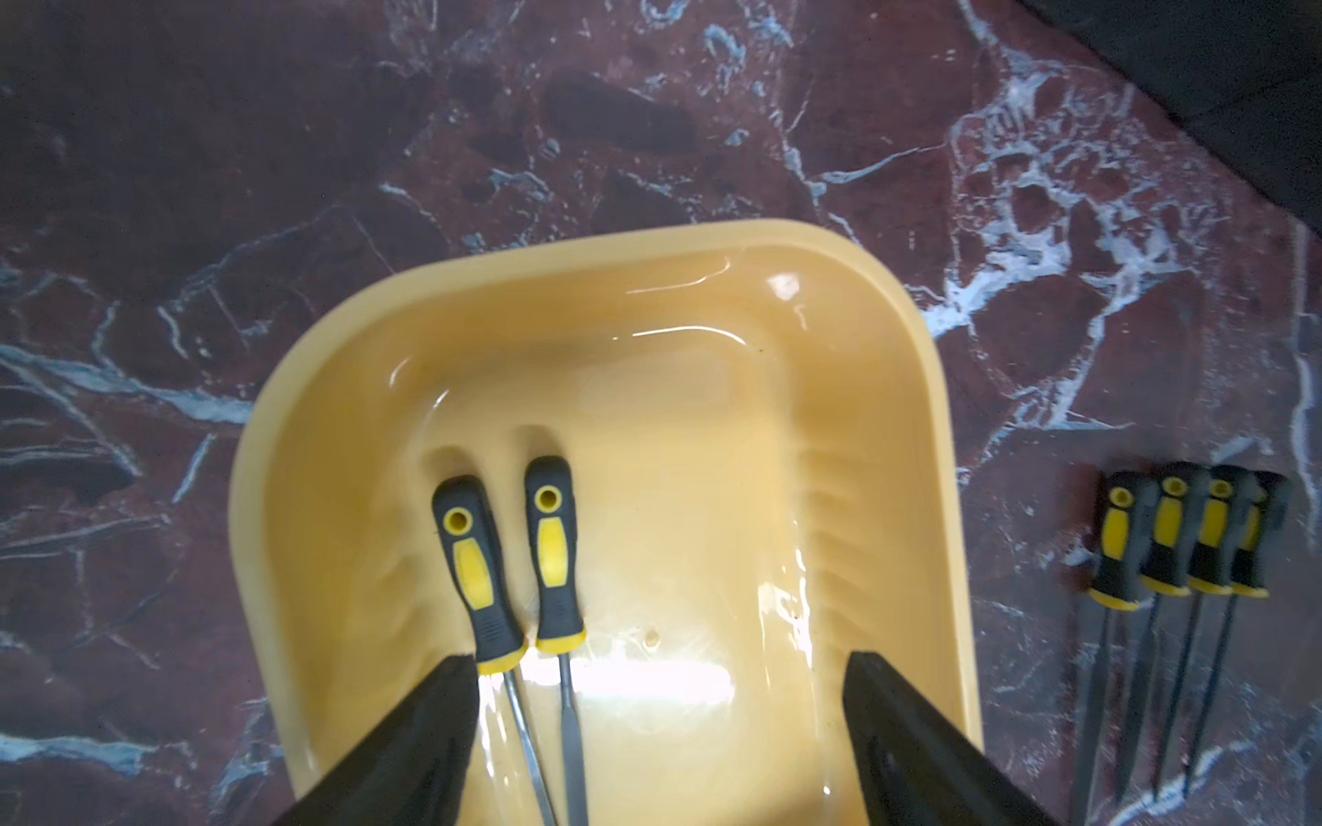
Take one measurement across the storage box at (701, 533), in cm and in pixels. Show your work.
True size ≈ 16.5 cm
Opposite edges: (237, 582), (959, 506)
Size in pixels = √((959 − 237)² + (582 − 506)²) = 726 px
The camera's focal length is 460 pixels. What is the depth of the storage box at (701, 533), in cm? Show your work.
Distance from the camera = focal length × true size ÷ size in pixels = 460 × 16.5 ÷ 726 = 10.5 cm
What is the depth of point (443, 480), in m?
0.152
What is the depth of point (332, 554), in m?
0.109
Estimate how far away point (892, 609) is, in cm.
15.2
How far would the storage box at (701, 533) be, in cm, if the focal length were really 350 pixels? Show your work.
Distance from the camera = focal length × true size ÷ size in pixels = 350 × 16.5 ÷ 726 = 8.0 cm
